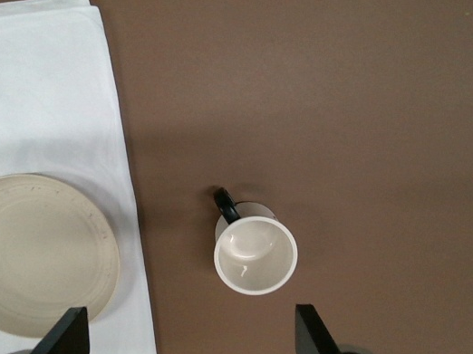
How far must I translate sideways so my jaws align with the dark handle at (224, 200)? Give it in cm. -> 2.4 centimeters to the right.
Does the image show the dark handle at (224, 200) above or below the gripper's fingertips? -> Above.
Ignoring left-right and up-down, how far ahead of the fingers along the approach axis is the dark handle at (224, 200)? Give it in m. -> 0.257 meters.
